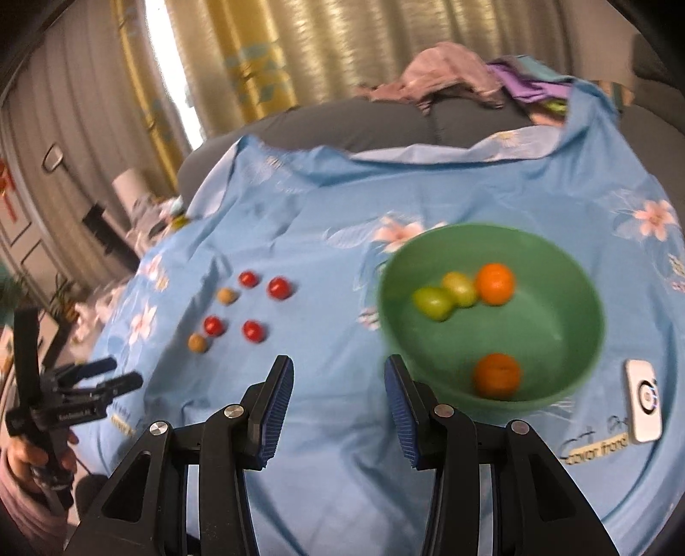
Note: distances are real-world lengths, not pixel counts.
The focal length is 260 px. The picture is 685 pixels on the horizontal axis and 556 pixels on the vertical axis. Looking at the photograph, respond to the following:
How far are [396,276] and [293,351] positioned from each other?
137 mm

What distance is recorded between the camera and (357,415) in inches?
7.48

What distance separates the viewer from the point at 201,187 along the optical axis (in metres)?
0.630

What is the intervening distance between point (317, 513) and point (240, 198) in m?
0.638

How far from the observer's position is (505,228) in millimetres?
236

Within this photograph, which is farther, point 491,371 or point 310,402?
point 310,402

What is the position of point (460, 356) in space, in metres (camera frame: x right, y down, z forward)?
(0.113, 0.060, 0.228)

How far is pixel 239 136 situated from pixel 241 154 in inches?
3.03

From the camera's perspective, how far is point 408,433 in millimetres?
73

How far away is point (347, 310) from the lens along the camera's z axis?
308 mm

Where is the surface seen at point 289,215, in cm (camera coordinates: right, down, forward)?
(-10.1, -15.2, 49.4)

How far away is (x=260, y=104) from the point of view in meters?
0.825

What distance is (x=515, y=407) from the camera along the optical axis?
0.378ft

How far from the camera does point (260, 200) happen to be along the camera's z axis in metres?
0.590

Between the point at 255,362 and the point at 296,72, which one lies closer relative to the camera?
the point at 255,362

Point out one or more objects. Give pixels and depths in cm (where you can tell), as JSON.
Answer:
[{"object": "blue floral cloth", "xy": [326, 239], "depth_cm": 38.5}, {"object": "green bowl", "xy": [574, 325]}]

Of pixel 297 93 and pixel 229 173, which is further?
pixel 297 93

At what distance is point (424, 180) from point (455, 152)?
0.103m
